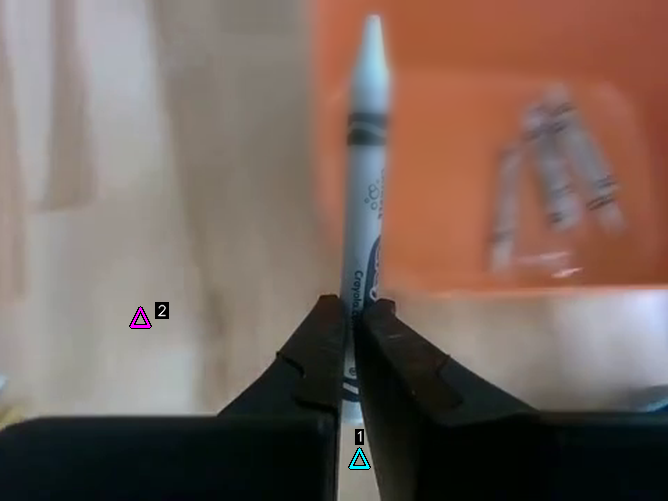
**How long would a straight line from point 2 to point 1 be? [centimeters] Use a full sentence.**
Point 2 and point 1 sit about 15.3 cm from each other.

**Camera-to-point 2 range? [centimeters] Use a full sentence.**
The range from the camera to point 2 is 26.0 cm.

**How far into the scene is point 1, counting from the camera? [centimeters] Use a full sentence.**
From the viewpoint of this photo, point 1 is 26.5 cm away.

